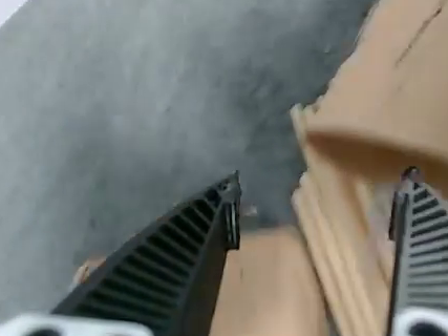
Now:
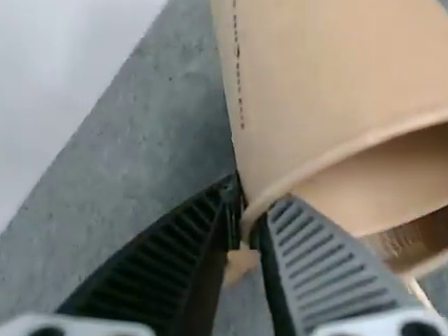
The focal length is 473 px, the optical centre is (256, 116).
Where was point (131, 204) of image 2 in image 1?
[94, 171]
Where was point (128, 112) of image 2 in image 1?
[104, 11]
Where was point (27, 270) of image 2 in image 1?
out of view
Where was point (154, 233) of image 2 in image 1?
on the gripper
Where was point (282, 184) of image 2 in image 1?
moved
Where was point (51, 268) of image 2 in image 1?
out of view
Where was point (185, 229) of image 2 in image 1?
on the gripper
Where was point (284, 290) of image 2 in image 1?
on the gripper
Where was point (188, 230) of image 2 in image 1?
on the gripper
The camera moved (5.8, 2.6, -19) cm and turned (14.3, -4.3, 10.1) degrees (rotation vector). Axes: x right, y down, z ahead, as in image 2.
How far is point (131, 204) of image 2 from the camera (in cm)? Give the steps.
In image 1: (94, 171)
Lens distortion: small
Without the rotation = (94, 171) rotated by (-14.3, 4.3, -10.1) degrees = (146, 320)
Disparity in y = 320 - 204 = 116 px
Pixels from centre = 320 - 116 = 204 px
Depth = (focal length × move down - pixels from centre × move ahead) / disparity = (473 × 2.6 - 204 × (-19)) / 116 = (1229.8 - (-3876)) / 116 = 5105.8 / 116 = 44.0 cm
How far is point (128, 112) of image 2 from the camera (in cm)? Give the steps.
In image 1: (104, 11)
Lens distortion: small
Without the rotation = (104, 11) rotated by (-14.3, 4.3, -10.1) degrees = (139, 155)
Disparity in y = 155 - 112 = 43 px
Pixels from centre = 155 - 116 = 39 px
Depth = (focal length × move down - pixels from centre × move ahead) / disparity = (473 × 2.6 - 39 × (-19)) / 43 = (1229.8 - (-741)) / 43 = 1970.8 / 43 = 45.8 cm
